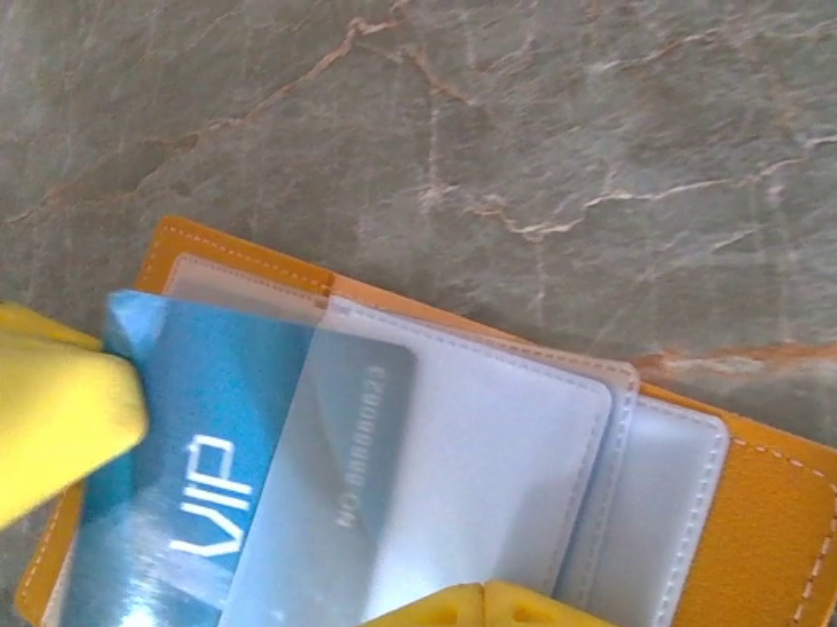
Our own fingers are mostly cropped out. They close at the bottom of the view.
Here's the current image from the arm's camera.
Identify whether the holder near (772, 546) is left or right of the gripper in the image. Reply in plain English.
I'd say right.
Identify whether the blue card near (210, 481) is left or right of the gripper in the image. Reply in plain English.
I'd say left.
Vertical offset of the blue card near (210, 481) w.r.t. gripper axis, gripper frame. Reply in plain English.
Approximately 1.0 cm up.
What is the distance between the camera and the blue card near (210, 481)? Reply in plain English.
It's roughly 10.7 cm from the lens.
